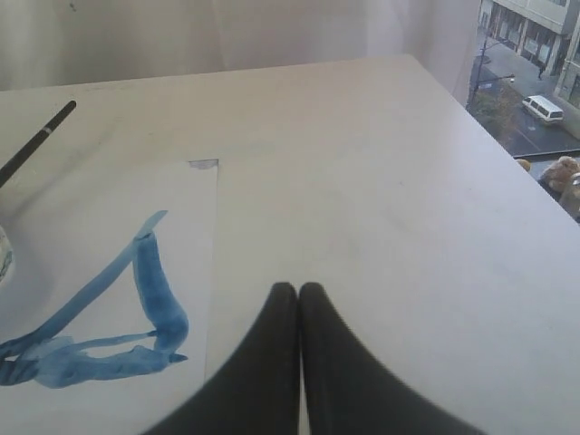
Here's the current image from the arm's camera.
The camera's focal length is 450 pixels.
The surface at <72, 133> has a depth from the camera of 56 cm.
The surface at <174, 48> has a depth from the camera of 76 cm.
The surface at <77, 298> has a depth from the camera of 34 cm.
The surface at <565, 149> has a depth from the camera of 182 cm.
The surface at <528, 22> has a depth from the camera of 241 cm.
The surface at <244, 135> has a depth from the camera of 53 cm.
